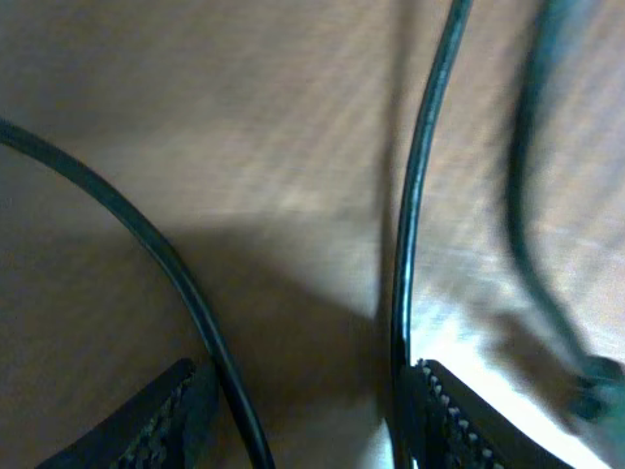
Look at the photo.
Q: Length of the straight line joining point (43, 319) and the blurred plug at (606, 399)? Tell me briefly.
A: The vector from point (43, 319) to the blurred plug at (606, 399) has a length of 13.7 cm.
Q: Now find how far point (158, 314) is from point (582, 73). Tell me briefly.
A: In the real scene, point (582, 73) and point (158, 314) are separated by 12.9 cm, point to point.
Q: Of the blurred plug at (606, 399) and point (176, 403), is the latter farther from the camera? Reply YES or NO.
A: NO
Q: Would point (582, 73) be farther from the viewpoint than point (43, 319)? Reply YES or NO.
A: YES
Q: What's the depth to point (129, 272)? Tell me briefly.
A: The camera sees point (129, 272) at a depth of 9.7 cm.
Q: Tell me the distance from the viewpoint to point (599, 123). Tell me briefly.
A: The camera sees point (599, 123) at a depth of 11.6 cm.
